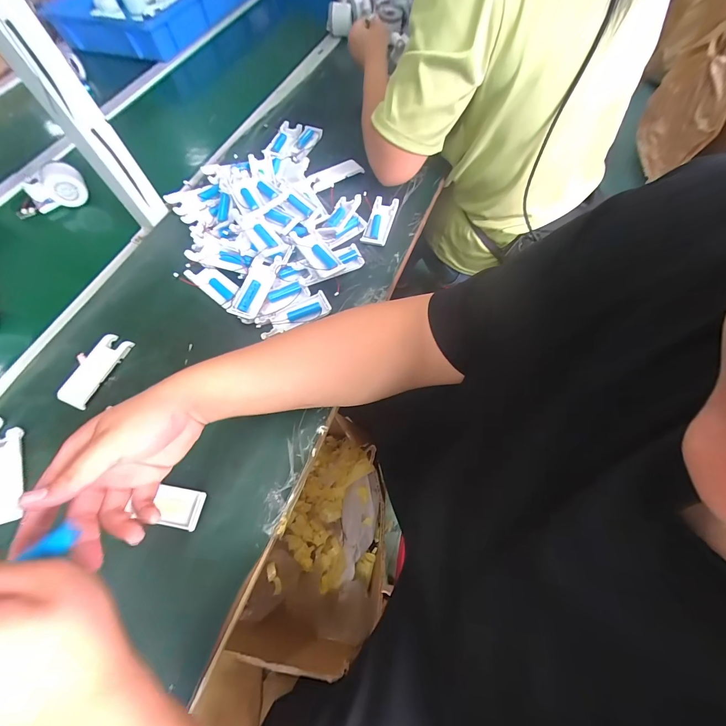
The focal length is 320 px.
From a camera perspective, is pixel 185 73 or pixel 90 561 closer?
pixel 90 561

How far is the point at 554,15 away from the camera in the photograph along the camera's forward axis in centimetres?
38.3

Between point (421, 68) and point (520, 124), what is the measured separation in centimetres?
16.0

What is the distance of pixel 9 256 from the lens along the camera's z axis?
60.9 cm

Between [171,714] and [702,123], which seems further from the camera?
[702,123]

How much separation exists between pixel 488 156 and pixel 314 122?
36.1 centimetres

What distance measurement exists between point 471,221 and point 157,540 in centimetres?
69.1

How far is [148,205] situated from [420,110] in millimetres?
432

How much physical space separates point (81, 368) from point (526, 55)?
70.6cm

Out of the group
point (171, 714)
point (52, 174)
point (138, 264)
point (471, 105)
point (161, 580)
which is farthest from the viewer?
point (52, 174)

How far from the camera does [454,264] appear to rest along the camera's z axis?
0.717 m

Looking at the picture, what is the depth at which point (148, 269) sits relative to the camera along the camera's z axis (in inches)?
18.91

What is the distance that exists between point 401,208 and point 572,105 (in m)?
0.263

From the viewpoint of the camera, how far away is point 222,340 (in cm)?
44.9

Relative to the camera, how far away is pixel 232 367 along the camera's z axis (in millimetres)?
327

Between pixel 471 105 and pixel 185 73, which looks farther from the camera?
pixel 185 73

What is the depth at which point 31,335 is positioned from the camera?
0.513 metres

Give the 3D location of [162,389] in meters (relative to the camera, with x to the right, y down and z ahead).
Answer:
(-0.179, 0.024, 0.286)

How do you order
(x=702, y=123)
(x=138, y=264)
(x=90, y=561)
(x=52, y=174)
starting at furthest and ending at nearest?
(x=702, y=123), (x=52, y=174), (x=138, y=264), (x=90, y=561)

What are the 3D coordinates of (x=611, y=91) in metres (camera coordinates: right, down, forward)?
(0.371, -0.405, 0.477)

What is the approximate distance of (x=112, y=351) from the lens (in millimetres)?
442

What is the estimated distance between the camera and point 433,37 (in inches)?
14.95

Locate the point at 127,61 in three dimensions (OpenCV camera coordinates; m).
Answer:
(-0.627, -0.805, 0.852)
